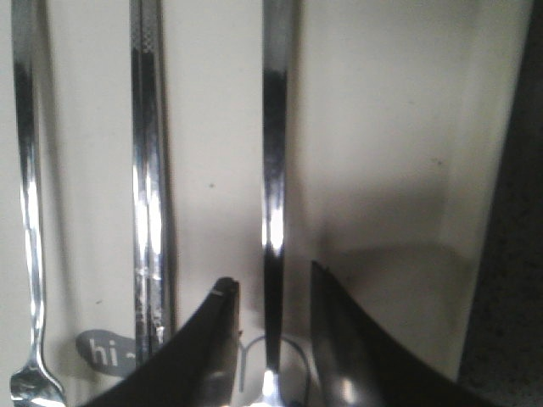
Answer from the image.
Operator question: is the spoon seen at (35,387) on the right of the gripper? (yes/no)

no

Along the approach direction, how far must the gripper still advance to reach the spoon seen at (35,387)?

Something like 17 millimetres.

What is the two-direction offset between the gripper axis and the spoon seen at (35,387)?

It's 86 millimetres to the left and 46 millimetres down in the gripper's frame.

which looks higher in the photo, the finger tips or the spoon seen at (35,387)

In the photo, the finger tips appear higher than the spoon seen at (35,387).

